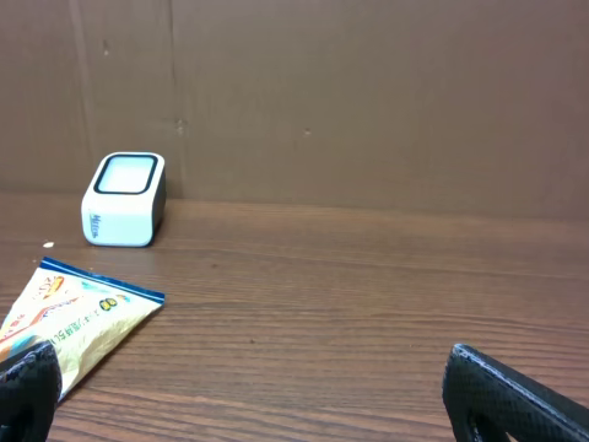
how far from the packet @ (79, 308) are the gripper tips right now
0.268 m
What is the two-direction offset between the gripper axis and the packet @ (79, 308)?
0.139 m left / 0.129 m down
